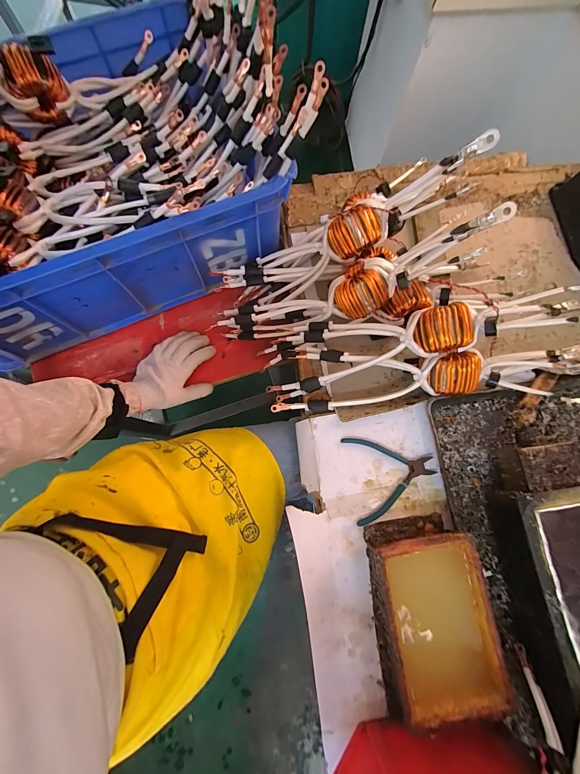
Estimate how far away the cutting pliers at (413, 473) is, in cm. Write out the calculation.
Edges: (340, 439), (437, 472)
Actual size parallel to the image plane ≈ 15.6 cm
Size in the image = √((437 − 340)² + (472 − 439)²) = 102 px
Focal length ≈ 300 px
Depth = focal length × actual size / size in the image = 300 × 15.6 / 102 = 45.9 cm
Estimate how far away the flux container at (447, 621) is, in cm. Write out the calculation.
Edges: (419, 516), (453, 723)
Actual size parallel to the image plane ≈ 27.7 cm
Size in the image = √((453 − 419)² + (723 − 516)²) = 210 px
Depth = focal length × actual size / size in the image = 300 × 27.7 / 210 = 39.6 cm
